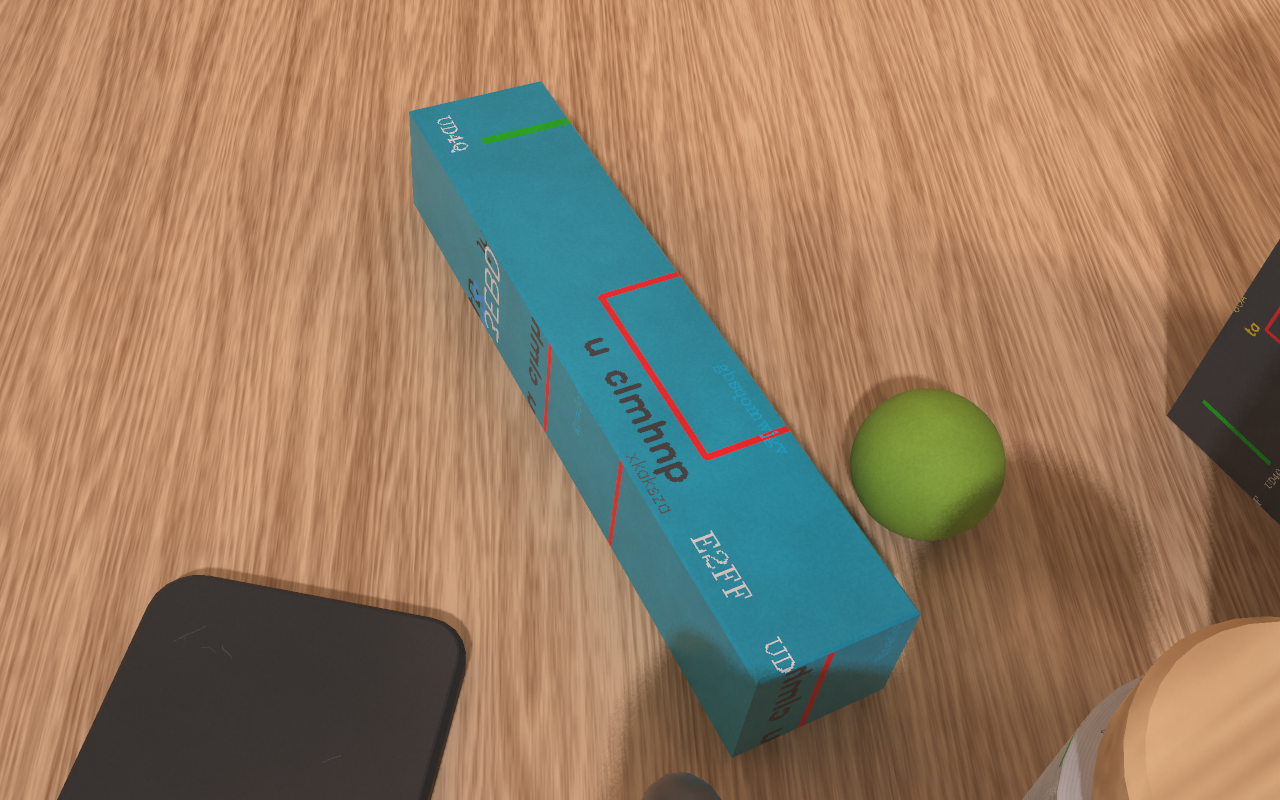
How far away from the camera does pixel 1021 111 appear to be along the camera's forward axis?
480mm

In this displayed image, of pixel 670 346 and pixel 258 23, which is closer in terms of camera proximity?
pixel 670 346

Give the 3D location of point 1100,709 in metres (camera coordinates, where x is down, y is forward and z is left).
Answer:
(0.045, 0.189, -0.066)

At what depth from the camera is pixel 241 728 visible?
0.957 ft

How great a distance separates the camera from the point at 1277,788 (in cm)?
16.3

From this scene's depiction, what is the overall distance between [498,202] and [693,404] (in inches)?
3.43

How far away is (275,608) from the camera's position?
0.312 m

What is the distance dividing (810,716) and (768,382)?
0.108 metres

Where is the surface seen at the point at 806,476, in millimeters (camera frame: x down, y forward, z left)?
(18, 315, -40)

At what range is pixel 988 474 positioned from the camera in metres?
0.328

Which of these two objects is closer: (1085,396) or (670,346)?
(670,346)

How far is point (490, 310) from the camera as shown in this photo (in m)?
0.375

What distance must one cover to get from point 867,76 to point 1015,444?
172 mm

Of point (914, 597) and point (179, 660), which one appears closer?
point (179, 660)

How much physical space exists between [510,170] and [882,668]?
173 millimetres

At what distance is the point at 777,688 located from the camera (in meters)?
0.286

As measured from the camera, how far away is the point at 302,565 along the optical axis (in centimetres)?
32.9

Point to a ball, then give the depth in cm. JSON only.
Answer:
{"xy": [927, 464], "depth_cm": 32.4}
